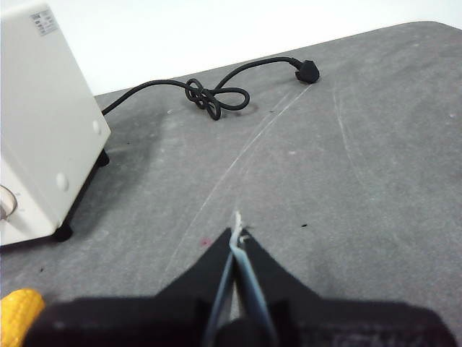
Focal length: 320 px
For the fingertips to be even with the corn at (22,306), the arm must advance 75 mm.
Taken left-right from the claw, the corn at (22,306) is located 160 mm left.
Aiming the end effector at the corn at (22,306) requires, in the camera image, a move down.
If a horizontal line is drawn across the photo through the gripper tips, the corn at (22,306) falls below it.
